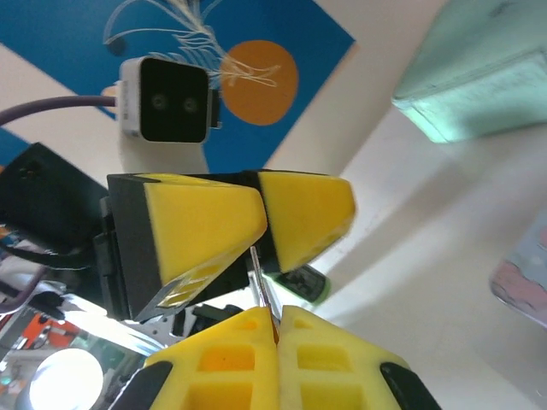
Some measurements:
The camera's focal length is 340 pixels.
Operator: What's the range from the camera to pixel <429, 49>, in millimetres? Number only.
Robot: 467
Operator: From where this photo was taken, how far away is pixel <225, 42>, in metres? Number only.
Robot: 0.641
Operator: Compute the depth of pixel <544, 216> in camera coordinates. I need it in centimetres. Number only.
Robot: 22.0
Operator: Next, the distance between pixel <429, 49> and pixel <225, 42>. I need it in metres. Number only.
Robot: 0.368
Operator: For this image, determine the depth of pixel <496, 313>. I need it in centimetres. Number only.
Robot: 28.3
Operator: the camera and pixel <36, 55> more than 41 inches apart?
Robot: no
